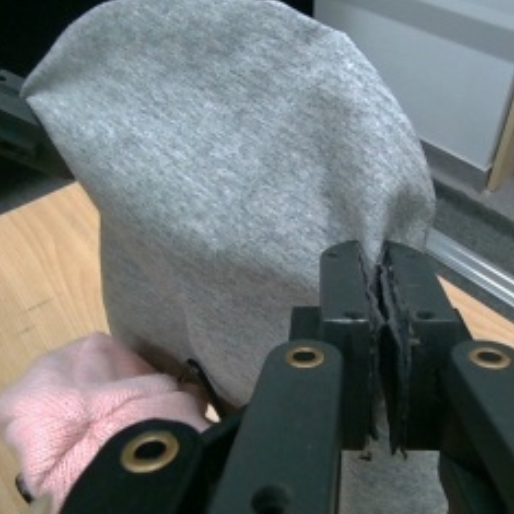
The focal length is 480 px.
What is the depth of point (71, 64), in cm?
16.5
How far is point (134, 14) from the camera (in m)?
0.154
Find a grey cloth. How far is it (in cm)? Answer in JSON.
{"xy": [215, 106], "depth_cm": 14.8}
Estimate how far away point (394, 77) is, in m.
1.500
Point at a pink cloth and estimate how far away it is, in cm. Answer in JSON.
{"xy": [90, 390], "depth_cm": 15.6}
